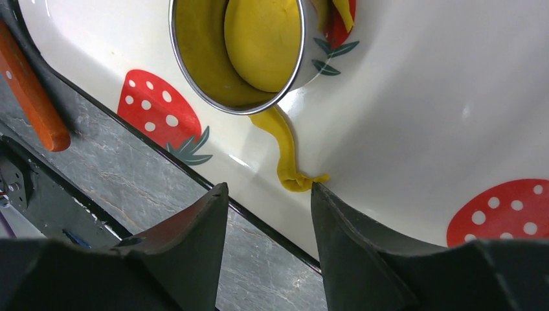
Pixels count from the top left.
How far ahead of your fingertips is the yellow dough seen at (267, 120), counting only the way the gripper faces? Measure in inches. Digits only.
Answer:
1.1
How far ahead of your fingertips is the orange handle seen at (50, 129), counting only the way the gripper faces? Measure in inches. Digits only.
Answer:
3.1
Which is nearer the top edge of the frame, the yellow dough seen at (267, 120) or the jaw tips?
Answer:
The yellow dough seen at (267, 120)
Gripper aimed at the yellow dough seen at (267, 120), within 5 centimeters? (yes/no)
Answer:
Yes
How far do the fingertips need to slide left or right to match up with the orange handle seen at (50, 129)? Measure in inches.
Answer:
left: 7.1
